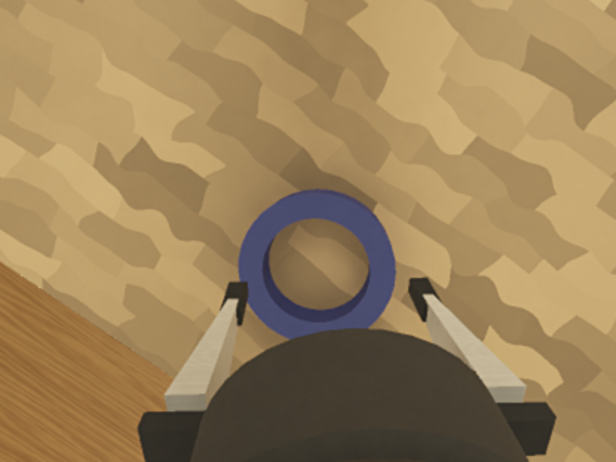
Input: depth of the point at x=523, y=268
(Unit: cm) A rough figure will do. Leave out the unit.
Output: 30
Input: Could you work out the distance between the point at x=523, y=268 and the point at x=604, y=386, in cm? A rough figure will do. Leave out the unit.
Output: 11
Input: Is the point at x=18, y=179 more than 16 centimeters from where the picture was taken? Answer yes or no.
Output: yes
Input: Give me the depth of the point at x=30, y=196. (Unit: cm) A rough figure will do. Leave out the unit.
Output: 33
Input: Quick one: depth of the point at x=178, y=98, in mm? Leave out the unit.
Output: 306
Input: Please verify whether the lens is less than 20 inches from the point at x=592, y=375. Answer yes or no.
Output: yes
